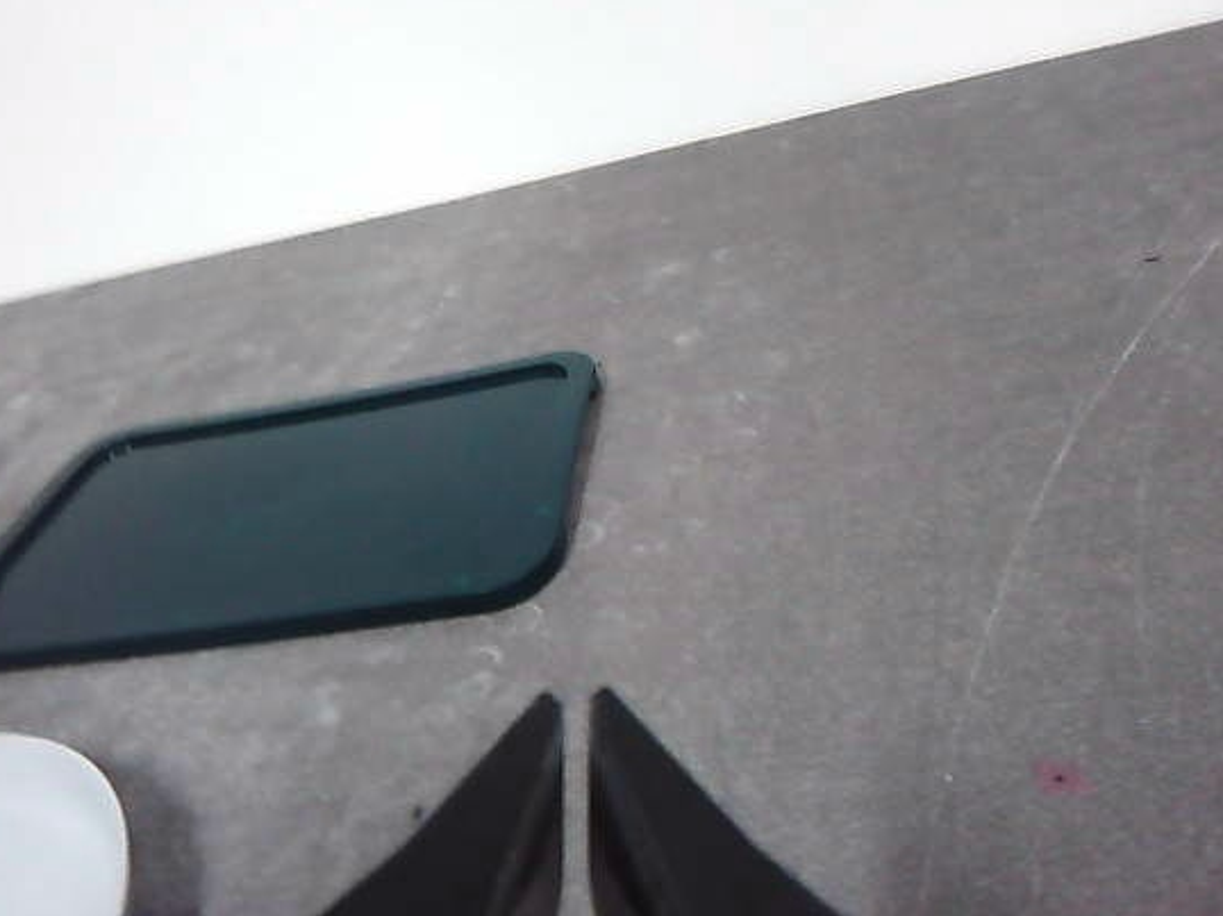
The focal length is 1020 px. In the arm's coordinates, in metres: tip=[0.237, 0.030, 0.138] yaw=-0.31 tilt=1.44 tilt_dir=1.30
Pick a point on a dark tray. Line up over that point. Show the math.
Dark tray: pixel (283, 517)
Going straight down, the gripper lands: below the image
Error right in the image ≈ -0.152 m
Error up in the image ≈ 0.264 m
Image right, in the arm's axes = (cos(yaw), sin(yaw)) = (cos(-0.31), sin(-0.31)) = (0.952, -0.305)
Image up, in the arm's axes = (-sin(yaw), cos(yaw)) = (0.305, 0.952)
Move = error right * image right + error up * image up = -0.152 * (0.952, -0.305) + 0.264 * (0.305, 0.952) = (-0.064, 0.298) m
New position = tip + move = (0.237, 0.030) + (-0.064, 0.298) = (0.173, 0.328) m
Distance to move = sqrt((-0.064)^2 + 0.298^2) = 0.305 m
Already lined up (within 0.02 m)? 0.305 >= 0.02, so no
